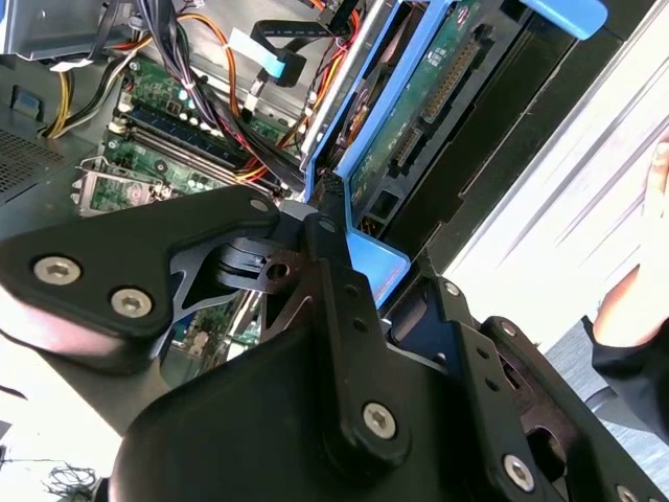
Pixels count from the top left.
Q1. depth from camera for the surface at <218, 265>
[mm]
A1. The surface at <218, 265> sits about 103 millimetres away.

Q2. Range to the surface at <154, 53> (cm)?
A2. 33.3 centimetres.

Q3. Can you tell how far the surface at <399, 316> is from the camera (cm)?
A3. The camera is 13.0 centimetres from the surface at <399, 316>.

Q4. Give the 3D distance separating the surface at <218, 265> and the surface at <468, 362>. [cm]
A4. Approximately 6.2 centimetres.

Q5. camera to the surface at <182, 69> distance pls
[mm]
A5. Roughly 268 millimetres from the viewpoint.

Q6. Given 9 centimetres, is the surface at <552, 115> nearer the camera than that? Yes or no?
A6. no

